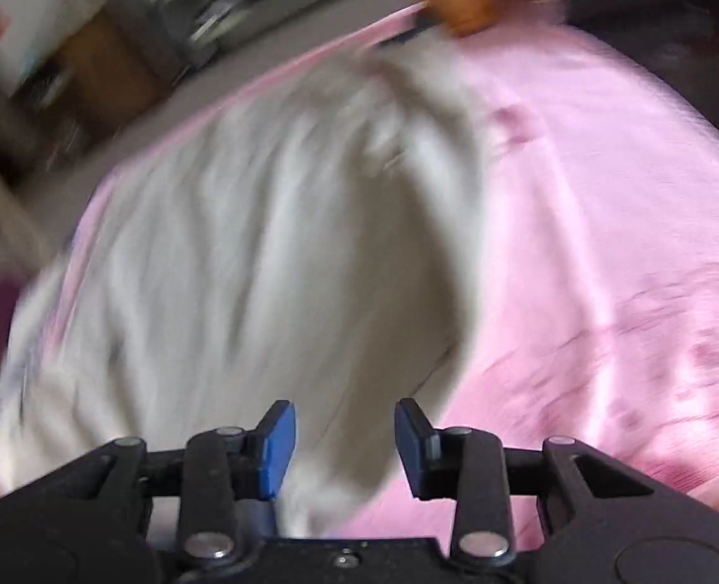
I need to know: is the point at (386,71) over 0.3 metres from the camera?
yep
